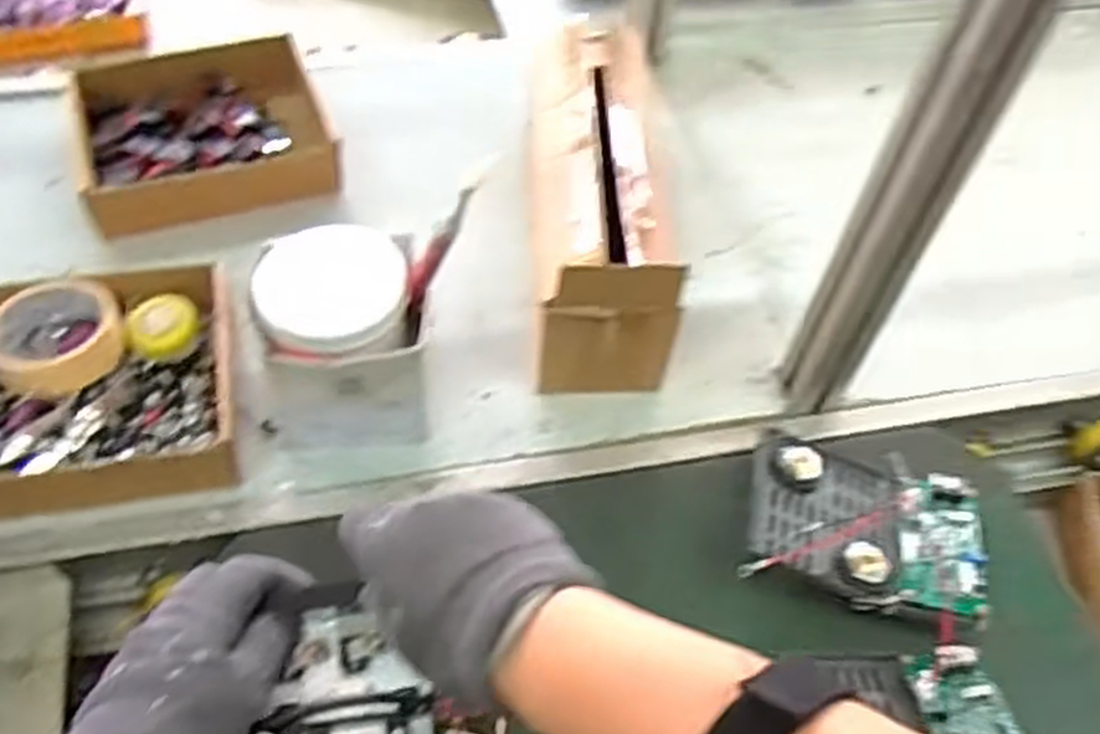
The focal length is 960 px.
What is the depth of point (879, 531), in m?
0.633
